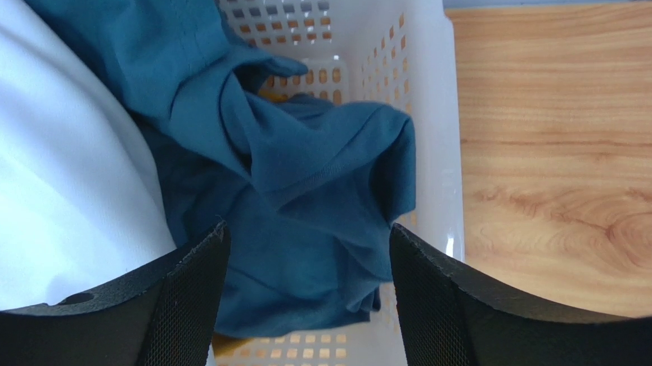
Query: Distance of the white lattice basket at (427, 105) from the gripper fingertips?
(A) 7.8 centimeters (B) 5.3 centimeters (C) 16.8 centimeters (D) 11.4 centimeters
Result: A
